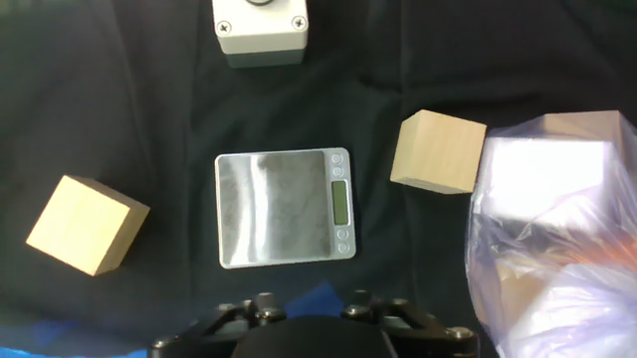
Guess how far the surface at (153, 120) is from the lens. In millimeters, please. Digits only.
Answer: 423
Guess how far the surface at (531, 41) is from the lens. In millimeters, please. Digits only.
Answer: 459
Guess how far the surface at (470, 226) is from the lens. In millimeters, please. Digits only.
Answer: 409
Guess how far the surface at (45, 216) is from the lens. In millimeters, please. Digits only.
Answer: 355
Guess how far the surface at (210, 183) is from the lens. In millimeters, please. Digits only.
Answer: 422
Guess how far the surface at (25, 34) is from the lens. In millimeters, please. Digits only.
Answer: 419
